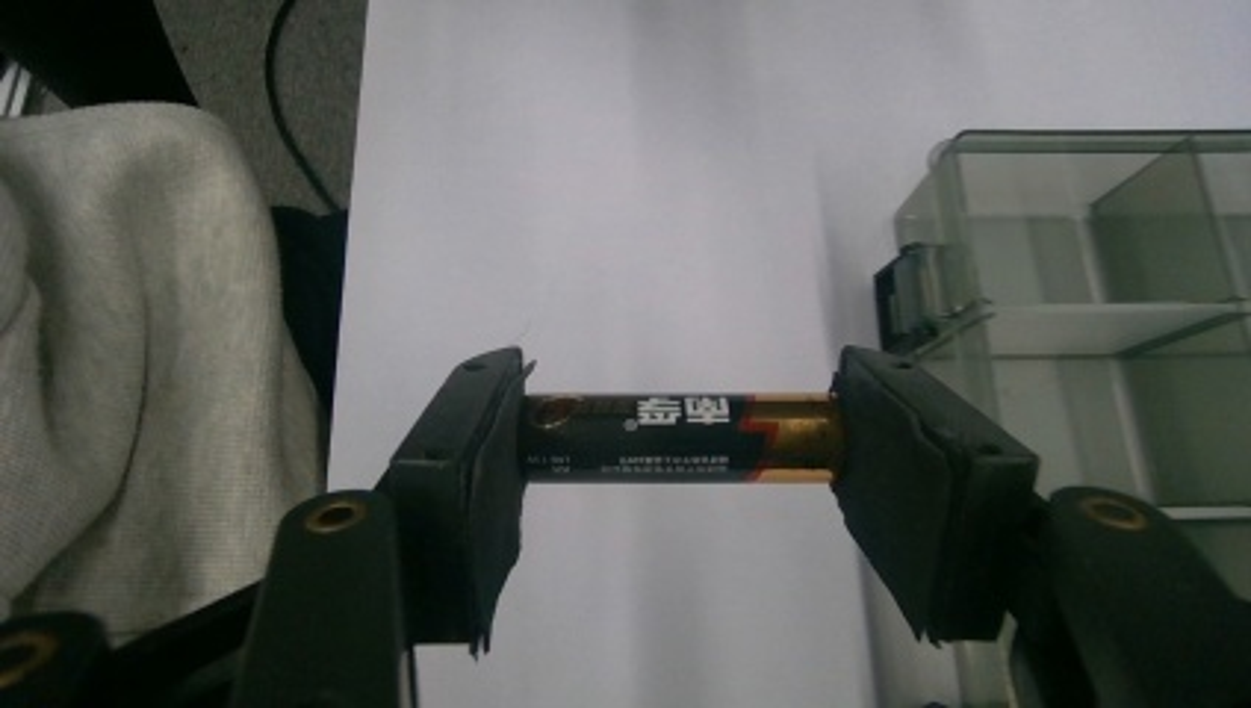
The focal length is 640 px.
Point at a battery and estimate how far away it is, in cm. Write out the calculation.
Pixel: (706, 435)
Edge pixels: (681, 396), (681, 482)
Apparent span = 482 − 396 = 86 px
True span ≈ 1.2 cm
Distance from the camera = focal length × true span ÷ apparent span = 640 × 1.2 ÷ 86 = 8.9 cm
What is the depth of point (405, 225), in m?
0.203
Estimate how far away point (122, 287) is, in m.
0.207
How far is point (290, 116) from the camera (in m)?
0.957
